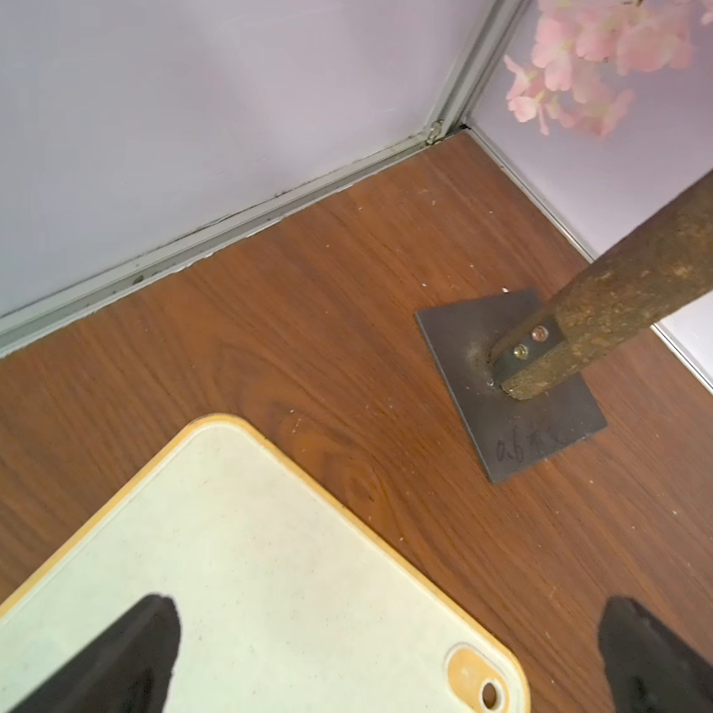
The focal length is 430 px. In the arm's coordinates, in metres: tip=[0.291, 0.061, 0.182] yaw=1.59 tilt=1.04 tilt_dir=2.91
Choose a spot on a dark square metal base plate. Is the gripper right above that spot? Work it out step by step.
Dark square metal base plate: pixel (521, 431)
Where the gripper would land: (267, 606)
Error right in the picture ≈ 0.183 m
Error up in the picture ≈ 0.113 m
Picture right, in the arm's axes = (cos(yaw), sin(yaw)) = (cos(1.59), sin(1.59)) = (-0.019, 1.000)
Picture up, in the arm's axes = (-sin(yaw), cos(yaw)) = (-1.000, -0.019)
Move = error right × picture right + error up × picture up = 0.183 × (-0.019, 1.000) + 0.113 × (-1.000, -0.019) = (-0.116, 0.181) m
Goal = tip + move = (0.291, 0.061) + (-0.116, 0.181) = (0.175, 0.242) m
Length of the move = √((-0.116)² + 0.181²) = 0.215 m
Lined up (within 0.02 m)? 0.215 ≥ 0.02, so no
